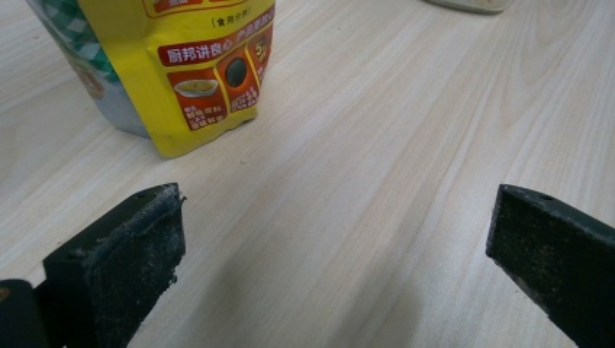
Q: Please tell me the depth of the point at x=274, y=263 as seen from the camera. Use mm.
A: 117 mm
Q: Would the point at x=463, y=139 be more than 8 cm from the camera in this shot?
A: Yes
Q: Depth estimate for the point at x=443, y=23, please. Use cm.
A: 20.2 cm
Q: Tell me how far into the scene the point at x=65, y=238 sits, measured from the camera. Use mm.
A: 116 mm
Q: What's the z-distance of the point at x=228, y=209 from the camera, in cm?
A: 12.6 cm
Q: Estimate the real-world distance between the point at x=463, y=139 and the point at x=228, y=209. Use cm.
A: 11.6 cm
